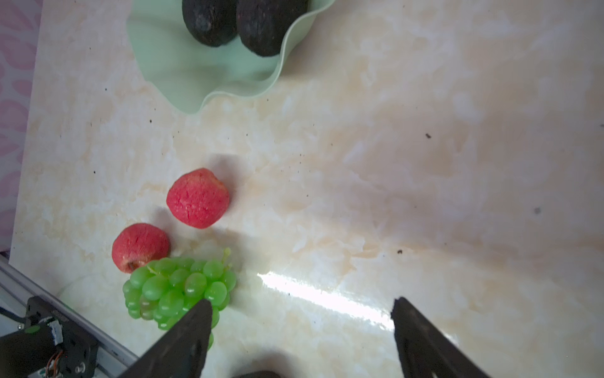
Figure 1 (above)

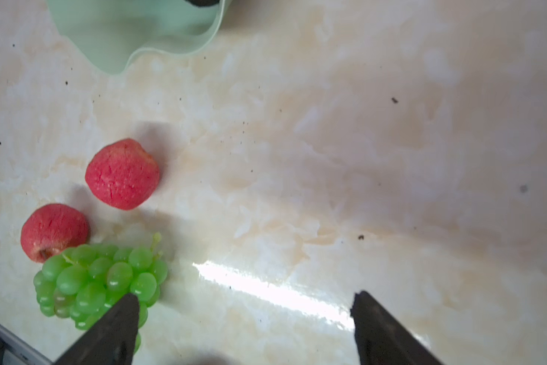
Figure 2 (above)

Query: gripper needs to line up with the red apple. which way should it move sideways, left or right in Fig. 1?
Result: Left
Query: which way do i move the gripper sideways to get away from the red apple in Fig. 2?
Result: Right
